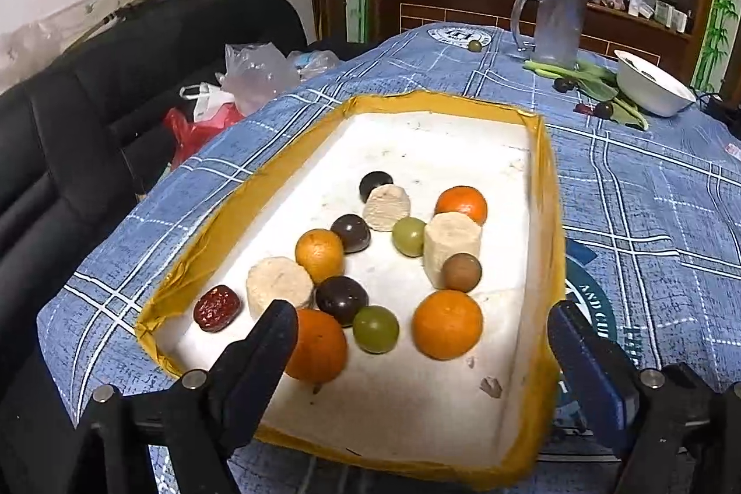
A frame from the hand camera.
The wrinkled red date near column 219, row 305 and the large orange near column 449, row 318 sit about 12.1 centimetres from each other.
The large orange near column 449, row 318 measures 3.4 centimetres across.
The distance separating the white bowl near column 643, row 81 and the green grape near column 374, row 323 is roughly 47.7 centimetres.
